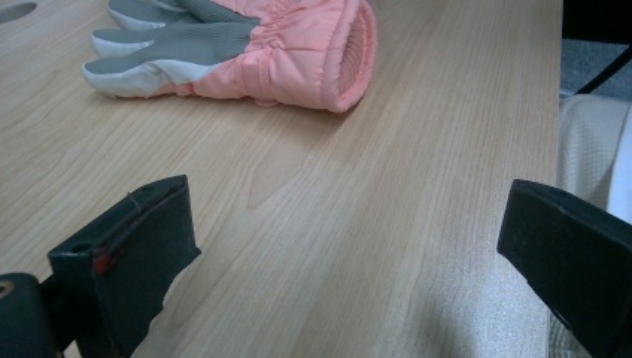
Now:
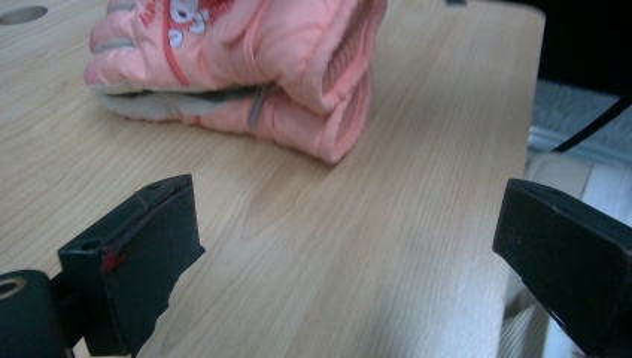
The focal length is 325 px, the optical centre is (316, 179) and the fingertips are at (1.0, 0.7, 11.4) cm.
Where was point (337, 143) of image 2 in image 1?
[344, 95]
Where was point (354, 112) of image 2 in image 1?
[359, 64]
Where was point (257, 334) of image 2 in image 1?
[270, 307]
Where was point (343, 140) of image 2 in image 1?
[350, 92]
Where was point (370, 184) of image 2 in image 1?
[385, 137]
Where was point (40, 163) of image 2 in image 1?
[35, 151]
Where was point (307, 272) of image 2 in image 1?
[323, 234]
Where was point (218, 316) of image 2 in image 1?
[227, 289]
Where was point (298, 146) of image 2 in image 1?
[302, 104]
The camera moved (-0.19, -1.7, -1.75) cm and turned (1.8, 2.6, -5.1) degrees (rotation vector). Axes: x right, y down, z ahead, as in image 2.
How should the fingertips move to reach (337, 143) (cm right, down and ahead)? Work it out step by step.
Same point in image 1: (344, 95)
Lens distortion: small
With the camera's turn undone = (344, 95) rotated by (-1.8, -2.6, 5.1) degrees = (336, 108)
Parallax in y = 108 - 143 = -35 px
Pixels from centre = 108 - 179 = -71 px
Depth = (focal length · move down - pixels from centre · move ahead) / parallax = (325 · (-1.7) - (-71) · (-1.75)) / (-35) = (-552.5 - 124.25) / (-35) = -676.75 / (-35) = 19.3 cm
Right of the camera = (x - centre x) · depth / focal length = (337 - 316) · 19.3 / 325 = 1.2 cm
Down from the camera = (y - centre y) · depth / focal length = (143 - 179) · 19.3 / 325 = -2.1 cm
From the fingertips = (right, down, depth) - fingertips = (1.2, -2.1, 19.3) - (1.0, 0.7, 11.4) = (0.2, -2.8, 7.9) cm
Is that point where the fingertips would close? no
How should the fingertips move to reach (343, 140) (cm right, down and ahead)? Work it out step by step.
Same point in image 1: (350, 92)
Lens distortion: small
With the camera's turn undone = (350, 92) rotated by (-1.8, -2.6, 5.1) degrees = (342, 106)
Parallax in y = 106 - 140 = -34 px
Pixels from centre = 106 - 179 = -73 px
Depth = (focal length · move down - pixels from centre · move ahead) / parallax = (325 · (-1.7) - (-73) · (-1.75)) / (-34) = (-552.5 - 127.75) / (-34) = -680.25 / (-34) = 20.0 cm
Right of the camera = (x - centre x) · depth / focal length = (343 - 316) · 20.0 / 325 = 1.7 cm
Down from the camera = (y - centre y) · depth / focal length = (140 - 179) · 20.0 / 325 = -2.4 cm
From the fingertips = (right, down, depth) - fingertips = (1.7, -2.4, 20.0) - (1.0, 0.7, 11.4) = (0.7, -3.1, 8.6) cm
Is that point where the fingertips would close? no
